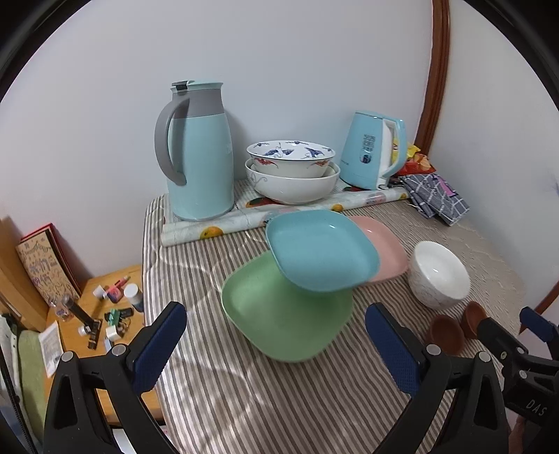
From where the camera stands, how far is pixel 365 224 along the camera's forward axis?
38.2cm

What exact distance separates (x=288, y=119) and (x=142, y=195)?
0.385m

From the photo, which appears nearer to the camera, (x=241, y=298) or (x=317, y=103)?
(x=241, y=298)

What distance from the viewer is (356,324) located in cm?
25.4

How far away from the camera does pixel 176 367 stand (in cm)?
19.3

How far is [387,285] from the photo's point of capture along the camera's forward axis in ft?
1.000

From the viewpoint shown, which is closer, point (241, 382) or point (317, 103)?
point (241, 382)

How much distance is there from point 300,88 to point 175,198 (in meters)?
0.377

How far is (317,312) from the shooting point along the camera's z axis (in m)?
0.259

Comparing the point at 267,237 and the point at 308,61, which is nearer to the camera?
the point at 267,237

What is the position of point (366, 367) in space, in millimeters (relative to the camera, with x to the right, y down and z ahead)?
(108, 149, 209)

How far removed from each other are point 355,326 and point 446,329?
0.494 feet

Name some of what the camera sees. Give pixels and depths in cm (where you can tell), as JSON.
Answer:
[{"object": "rolled patterned mat", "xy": [266, 218]}, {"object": "blue kettle", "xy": [372, 150], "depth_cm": 45.4}, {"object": "blue square plate", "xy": [321, 250], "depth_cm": 29.8}, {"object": "pink plate", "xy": [388, 251], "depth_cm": 35.3}, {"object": "blue thermos jug", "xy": [201, 154], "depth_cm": 30.0}, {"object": "green plate", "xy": [280, 318], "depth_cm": 25.2}]

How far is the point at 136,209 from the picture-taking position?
42.3cm

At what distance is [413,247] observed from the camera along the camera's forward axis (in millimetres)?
379

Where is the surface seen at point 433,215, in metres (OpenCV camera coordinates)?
(0.451, -0.079, 0.494)

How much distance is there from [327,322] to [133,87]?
0.515 meters

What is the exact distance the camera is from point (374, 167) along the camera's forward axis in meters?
0.473
